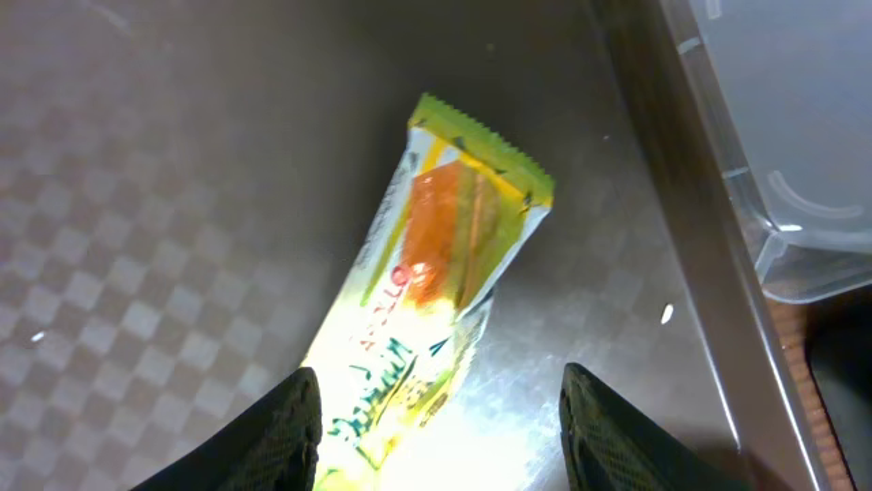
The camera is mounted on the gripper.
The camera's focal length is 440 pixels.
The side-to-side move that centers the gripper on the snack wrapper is 0.010 m right.
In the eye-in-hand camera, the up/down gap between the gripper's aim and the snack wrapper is 0.030 m up.
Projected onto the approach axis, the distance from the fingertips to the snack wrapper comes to 0.048 m.
